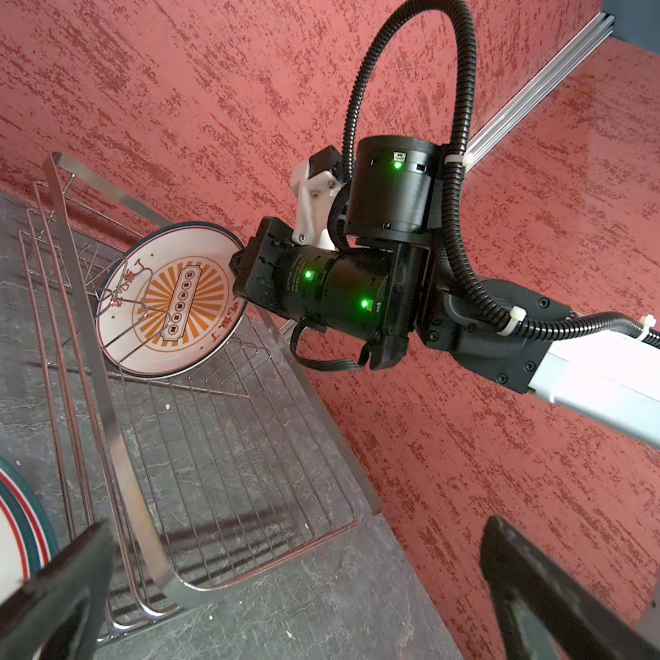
- For avoiding the plate at pixel (171, 310), which lateral direction is correct for the gripper?
= right
- In the image, should the plate at pixel (171, 310) move up or down to reach the dish rack at pixel (211, 459)?
= down
- From the dish rack at pixel (211, 459), is the gripper toward the left or right edge of the image?
= right
